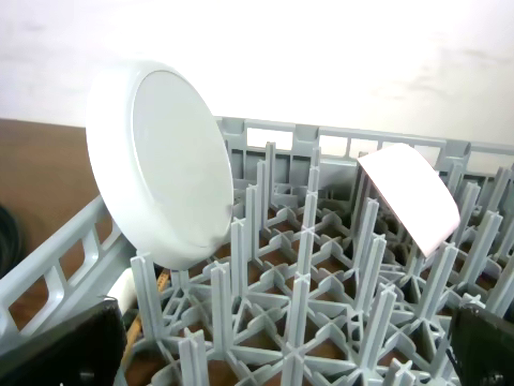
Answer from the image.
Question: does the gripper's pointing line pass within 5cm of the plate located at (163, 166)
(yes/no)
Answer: No

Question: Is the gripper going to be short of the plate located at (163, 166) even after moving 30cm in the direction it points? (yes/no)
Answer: No

